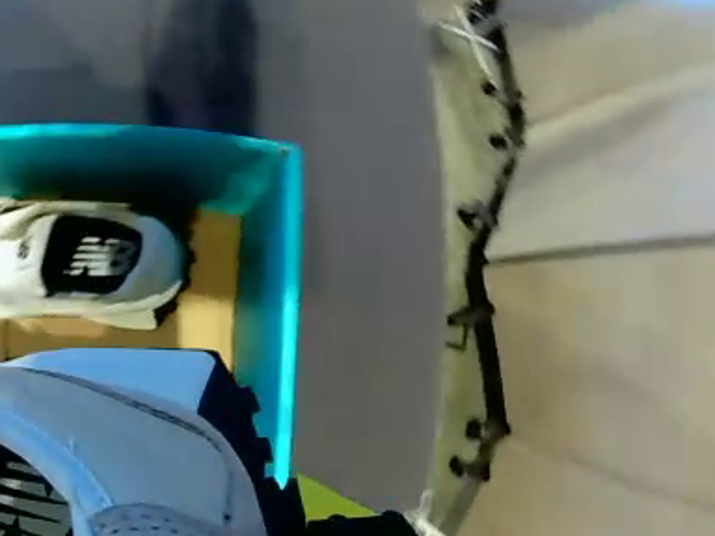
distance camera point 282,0 approximately 40.6 cm
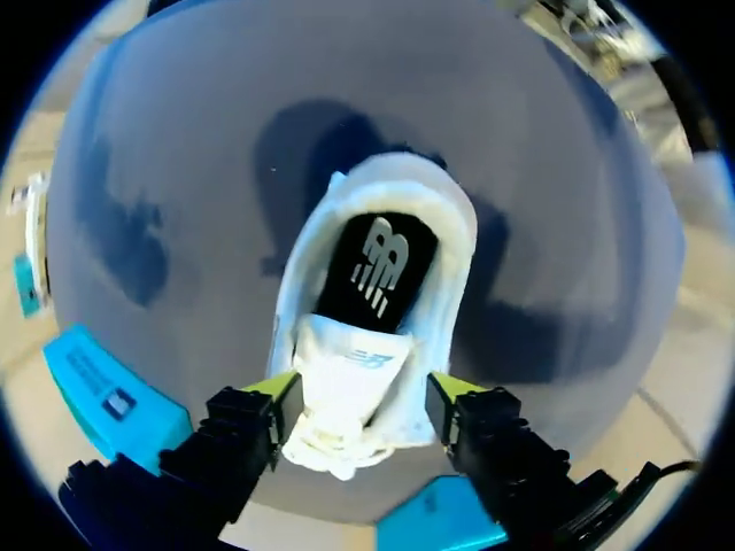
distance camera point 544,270 approximately 19.3 cm
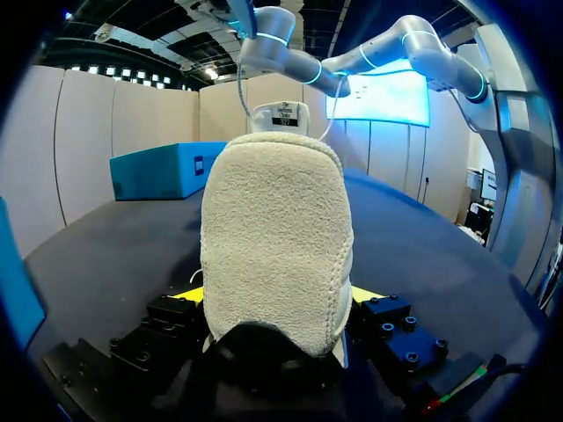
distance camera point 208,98 approximately 229.3 cm
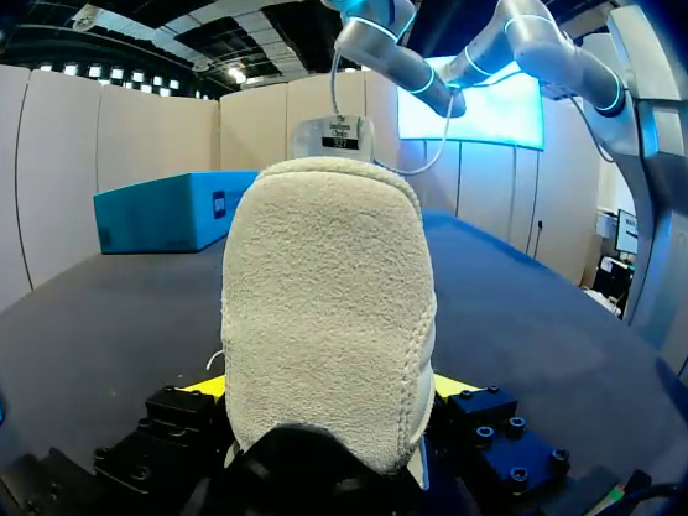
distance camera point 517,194 approximately 194.0 cm
